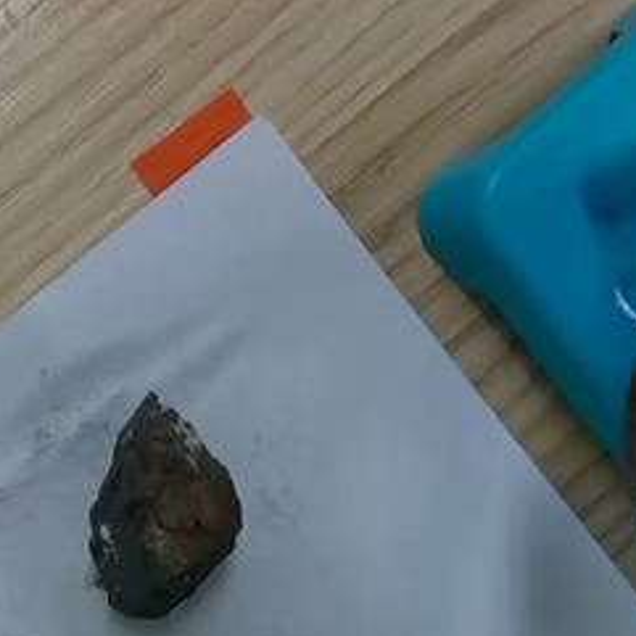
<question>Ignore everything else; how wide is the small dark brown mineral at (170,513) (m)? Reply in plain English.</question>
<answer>For the small dark brown mineral at (170,513), the width is 0.02 metres.</answer>
